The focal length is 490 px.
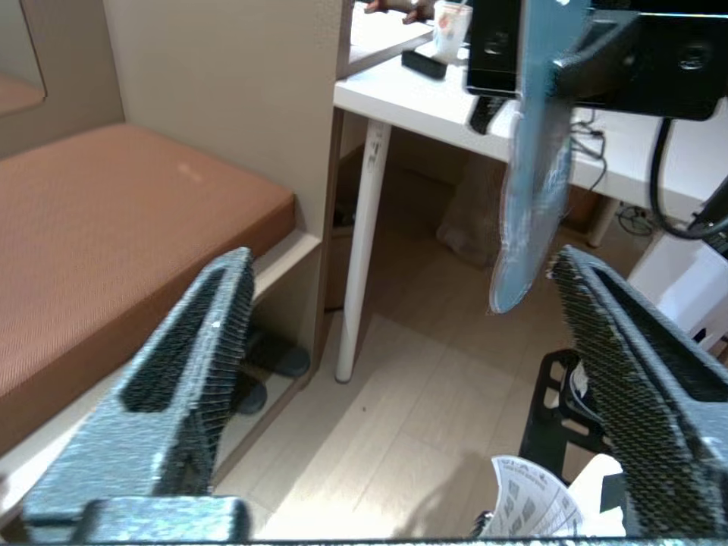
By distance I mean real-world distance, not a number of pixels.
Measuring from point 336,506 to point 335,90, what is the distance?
2.591ft

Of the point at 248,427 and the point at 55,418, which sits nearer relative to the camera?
the point at 55,418

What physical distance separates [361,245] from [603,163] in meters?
0.462

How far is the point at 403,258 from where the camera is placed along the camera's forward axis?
5.436 feet

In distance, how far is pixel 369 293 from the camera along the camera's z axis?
4.926 feet

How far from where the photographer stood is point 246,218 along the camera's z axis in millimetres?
819

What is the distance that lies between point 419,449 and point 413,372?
0.222 meters

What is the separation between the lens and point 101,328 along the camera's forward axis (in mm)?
604

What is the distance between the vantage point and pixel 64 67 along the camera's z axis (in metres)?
0.879

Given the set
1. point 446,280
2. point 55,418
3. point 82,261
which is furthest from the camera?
point 446,280

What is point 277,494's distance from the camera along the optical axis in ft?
3.243

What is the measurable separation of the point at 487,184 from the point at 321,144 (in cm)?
83.3

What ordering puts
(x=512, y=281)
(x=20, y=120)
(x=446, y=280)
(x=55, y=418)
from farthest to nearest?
1. (x=446, y=280)
2. (x=20, y=120)
3. (x=55, y=418)
4. (x=512, y=281)

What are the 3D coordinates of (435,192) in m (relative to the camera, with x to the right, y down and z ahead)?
(0.289, -0.326, 2.024)

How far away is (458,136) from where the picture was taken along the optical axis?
28.08 inches

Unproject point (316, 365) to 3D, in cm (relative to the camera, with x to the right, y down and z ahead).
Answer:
(-12.0, 23.5, 122.5)

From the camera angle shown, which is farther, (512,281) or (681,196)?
(681,196)

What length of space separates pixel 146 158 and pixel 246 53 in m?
0.280

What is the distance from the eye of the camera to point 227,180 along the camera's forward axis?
89.1 cm

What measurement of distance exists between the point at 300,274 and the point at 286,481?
43.3 centimetres

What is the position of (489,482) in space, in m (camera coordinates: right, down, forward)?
(0.277, 0.467, 1.078)

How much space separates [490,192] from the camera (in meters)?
1.546
